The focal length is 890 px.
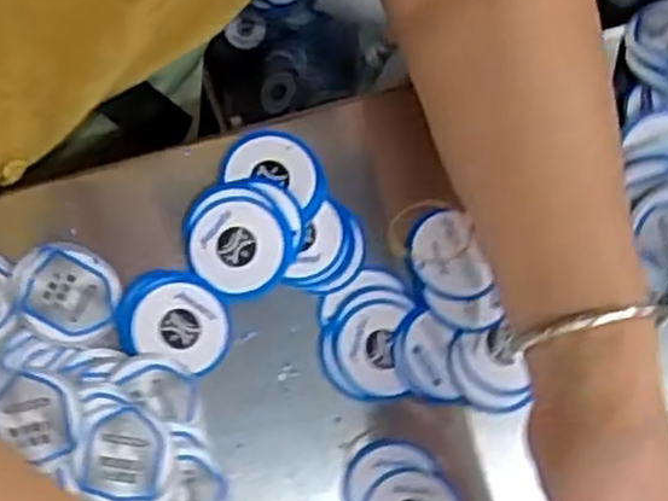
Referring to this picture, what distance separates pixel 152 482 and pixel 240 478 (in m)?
0.042

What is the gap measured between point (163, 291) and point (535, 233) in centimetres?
16.9

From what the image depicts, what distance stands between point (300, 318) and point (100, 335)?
9.7cm

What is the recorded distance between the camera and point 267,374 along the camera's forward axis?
429mm

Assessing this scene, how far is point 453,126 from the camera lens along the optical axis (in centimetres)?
40.8

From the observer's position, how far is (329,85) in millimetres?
869

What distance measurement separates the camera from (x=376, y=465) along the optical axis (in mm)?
427

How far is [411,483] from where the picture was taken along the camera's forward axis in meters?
0.430

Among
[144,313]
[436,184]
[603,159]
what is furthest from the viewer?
[436,184]

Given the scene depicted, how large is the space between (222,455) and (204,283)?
8.3 centimetres

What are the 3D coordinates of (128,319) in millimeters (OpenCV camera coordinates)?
(-97, 32, 414)

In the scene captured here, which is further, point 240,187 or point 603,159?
point 240,187

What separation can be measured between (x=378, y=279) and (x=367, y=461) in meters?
0.089

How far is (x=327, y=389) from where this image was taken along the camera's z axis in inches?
16.98

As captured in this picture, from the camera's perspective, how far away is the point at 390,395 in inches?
17.03

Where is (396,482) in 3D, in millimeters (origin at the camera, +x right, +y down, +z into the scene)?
(29, 110, 426)

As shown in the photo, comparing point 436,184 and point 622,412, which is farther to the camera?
point 436,184

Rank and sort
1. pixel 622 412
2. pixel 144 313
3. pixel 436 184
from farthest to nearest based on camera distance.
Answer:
1. pixel 436 184
2. pixel 144 313
3. pixel 622 412

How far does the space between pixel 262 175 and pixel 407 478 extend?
162 mm

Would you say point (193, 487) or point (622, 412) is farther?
point (193, 487)

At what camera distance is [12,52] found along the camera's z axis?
364mm

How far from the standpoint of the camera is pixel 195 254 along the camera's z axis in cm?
43.0

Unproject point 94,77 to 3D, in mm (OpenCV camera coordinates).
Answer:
(-102, -74, 376)
